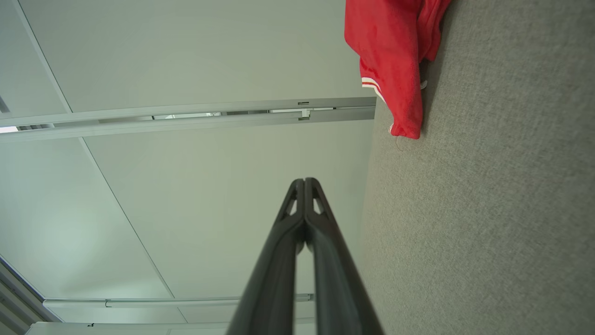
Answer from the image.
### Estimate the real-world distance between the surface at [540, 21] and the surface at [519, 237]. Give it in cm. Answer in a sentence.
The surface at [540, 21] and the surface at [519, 237] are 10.8 cm apart.

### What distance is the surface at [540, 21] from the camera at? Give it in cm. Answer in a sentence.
The depth of the surface at [540, 21] is 9.9 cm.

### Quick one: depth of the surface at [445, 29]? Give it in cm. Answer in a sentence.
From the lens, the surface at [445, 29] is about 15.8 cm away.

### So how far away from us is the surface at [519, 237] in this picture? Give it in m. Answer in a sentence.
The surface at [519, 237] appears at a camera distance of 0.120 m.

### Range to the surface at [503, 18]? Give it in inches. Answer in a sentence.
The surface at [503, 18] lies at roughly 4.6 in from the camera.

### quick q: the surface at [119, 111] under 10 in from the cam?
no

